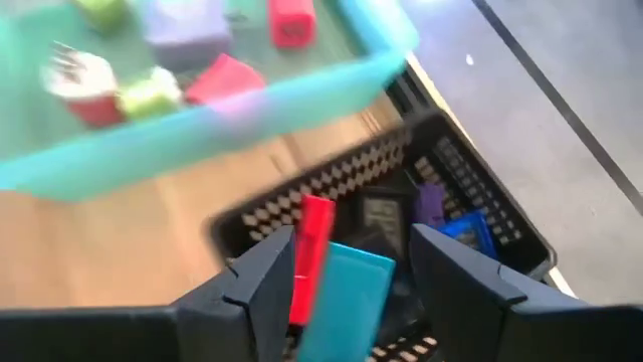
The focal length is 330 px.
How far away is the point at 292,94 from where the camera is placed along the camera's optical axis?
19.3cm

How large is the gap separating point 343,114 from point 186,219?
13.6 centimetres

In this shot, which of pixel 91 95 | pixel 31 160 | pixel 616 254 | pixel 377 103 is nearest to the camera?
pixel 31 160

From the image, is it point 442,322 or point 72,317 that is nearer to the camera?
point 72,317

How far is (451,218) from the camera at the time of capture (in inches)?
8.12

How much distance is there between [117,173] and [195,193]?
4.6 cm

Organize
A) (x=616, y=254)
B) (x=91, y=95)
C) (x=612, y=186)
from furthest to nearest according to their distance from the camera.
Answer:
(x=612, y=186), (x=616, y=254), (x=91, y=95)

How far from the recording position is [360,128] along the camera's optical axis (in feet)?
0.832

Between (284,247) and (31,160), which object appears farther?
(31,160)

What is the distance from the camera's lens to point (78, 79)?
194 mm

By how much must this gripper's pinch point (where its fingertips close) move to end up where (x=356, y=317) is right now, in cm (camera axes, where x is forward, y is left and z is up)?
(4.8, -0.3, -4.7)

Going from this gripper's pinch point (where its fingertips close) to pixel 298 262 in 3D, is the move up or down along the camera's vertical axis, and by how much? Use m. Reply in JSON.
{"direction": "down", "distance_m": 0.020}

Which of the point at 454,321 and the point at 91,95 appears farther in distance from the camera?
the point at 91,95

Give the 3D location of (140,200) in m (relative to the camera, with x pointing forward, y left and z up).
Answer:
(0.209, 0.121, -0.012)

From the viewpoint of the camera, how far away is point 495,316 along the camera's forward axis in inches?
2.43

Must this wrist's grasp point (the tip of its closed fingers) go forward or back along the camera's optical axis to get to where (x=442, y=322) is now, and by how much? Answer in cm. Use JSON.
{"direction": "back", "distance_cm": 2.6}

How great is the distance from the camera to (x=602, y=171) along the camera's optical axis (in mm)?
1318

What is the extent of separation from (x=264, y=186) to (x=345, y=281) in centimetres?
9.5

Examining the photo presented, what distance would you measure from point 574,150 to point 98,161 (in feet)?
5.371

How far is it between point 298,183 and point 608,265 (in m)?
1.459

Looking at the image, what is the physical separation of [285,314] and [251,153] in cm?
16.1

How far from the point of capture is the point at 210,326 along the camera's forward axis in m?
0.045

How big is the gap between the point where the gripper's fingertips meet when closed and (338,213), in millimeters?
103

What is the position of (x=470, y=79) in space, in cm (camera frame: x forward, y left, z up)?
(138.0, -61.1, 43.5)

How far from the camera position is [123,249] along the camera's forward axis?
19.6 cm

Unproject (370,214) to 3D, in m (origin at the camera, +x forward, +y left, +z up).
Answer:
(0.208, -0.027, -0.021)

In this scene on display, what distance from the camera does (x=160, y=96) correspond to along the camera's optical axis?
0.205 m
